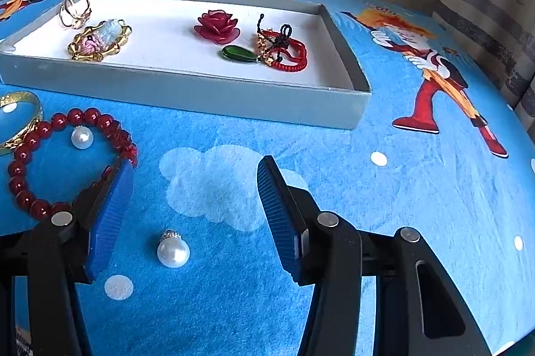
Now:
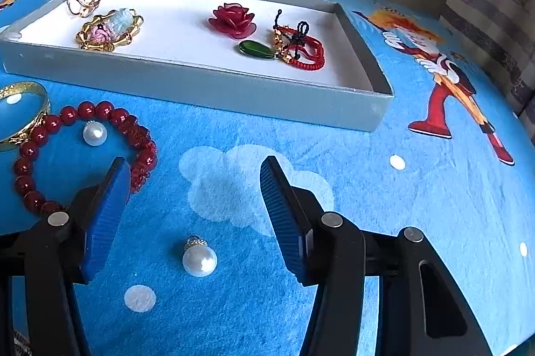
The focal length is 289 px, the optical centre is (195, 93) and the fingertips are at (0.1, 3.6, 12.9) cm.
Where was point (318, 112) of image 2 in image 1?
[297, 111]
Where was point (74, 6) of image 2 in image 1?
[67, 19]
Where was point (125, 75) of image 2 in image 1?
[113, 83]
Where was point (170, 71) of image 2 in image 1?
[154, 78]
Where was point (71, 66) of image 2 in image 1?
[62, 76]
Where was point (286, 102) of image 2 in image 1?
[266, 103]
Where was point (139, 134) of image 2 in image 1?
[121, 138]
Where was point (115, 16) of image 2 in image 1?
[104, 26]
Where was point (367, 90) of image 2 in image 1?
[347, 88]
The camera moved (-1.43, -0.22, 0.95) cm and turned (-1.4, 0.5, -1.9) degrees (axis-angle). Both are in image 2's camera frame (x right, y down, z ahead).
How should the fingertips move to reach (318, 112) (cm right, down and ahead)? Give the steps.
Same point in image 1: (297, 111)
Lens distortion: too large to triangulate
Estimated depth ≈ 16.8 cm
Right of the camera ≈ 7.7 cm
Down from the camera ≈ 1.1 cm
Offset = (right, down, depth) − fingertips = (7.7, 1.1, 16.8) − (0.1, 3.6, 12.9) = (7.6, -2.5, 3.9) cm
Between the fingers? no
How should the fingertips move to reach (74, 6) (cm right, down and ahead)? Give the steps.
Same point in image 1: (67, 19)
Lens distortion: too large to triangulate
Estimated depth ≈ 28.7 cm
Right of the camera ≈ -13.2 cm
Down from the camera ≈ -9.6 cm
Offset = (right, down, depth) − fingertips = (-13.2, -9.6, 28.7) − (0.1, 3.6, 12.9) = (-13.3, -13.2, 15.8) cm
Between the fingers? no
